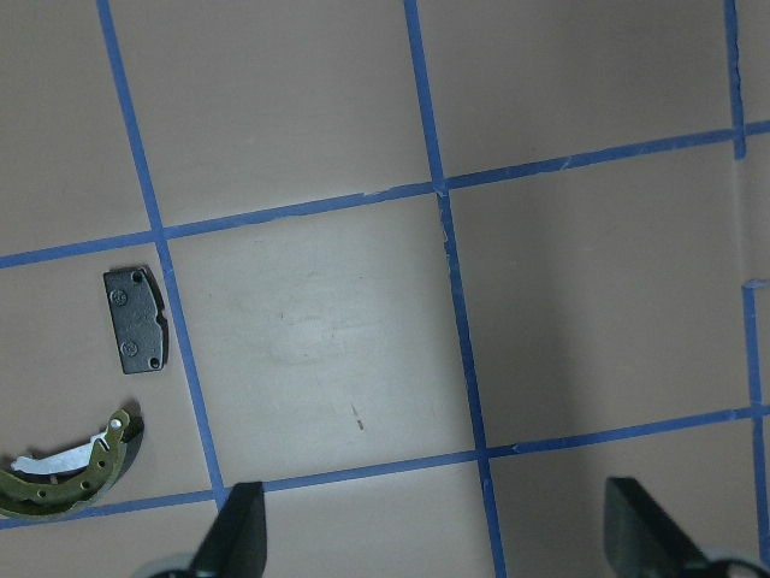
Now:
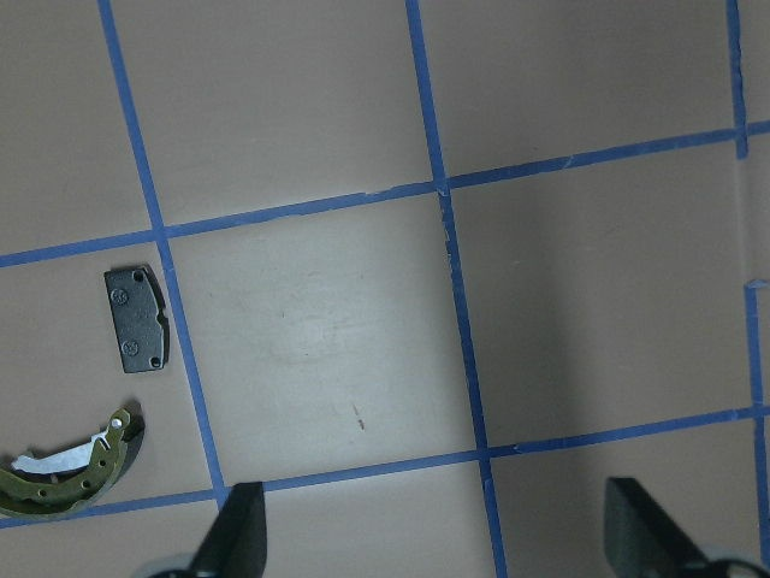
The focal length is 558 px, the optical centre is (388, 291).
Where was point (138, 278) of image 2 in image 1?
[138, 279]
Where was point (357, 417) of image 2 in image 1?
[356, 417]
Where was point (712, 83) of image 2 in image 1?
[710, 84]
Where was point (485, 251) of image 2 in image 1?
[484, 251]
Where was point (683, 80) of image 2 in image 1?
[681, 80]
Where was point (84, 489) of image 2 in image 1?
[84, 490]
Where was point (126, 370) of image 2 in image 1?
[126, 371]
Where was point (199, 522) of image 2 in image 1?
[198, 522]
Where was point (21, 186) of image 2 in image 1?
[20, 187]
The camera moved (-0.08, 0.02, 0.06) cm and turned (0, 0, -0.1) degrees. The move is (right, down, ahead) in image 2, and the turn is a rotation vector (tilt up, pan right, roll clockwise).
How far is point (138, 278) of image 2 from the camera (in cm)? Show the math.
Match in image 1: (138, 279)
Lens distortion: small
With the camera's turn undone = (138, 279) rotated by (0, 0, 0.1) degrees = (138, 279)
Disparity in y = 279 - 278 = 1 px, too small to triangulate
Estimated depth ≈ 47.2 cm
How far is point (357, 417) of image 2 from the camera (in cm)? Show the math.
Match in image 1: (356, 417)
Lens distortion: small
With the camera's turn undone = (356, 417) rotated by (0, 0, 0.1) degrees = (356, 417)
Disparity in x = 356 - 357 = -1 px, too small to triangulate
Estimated depth ≈ 49.5 cm
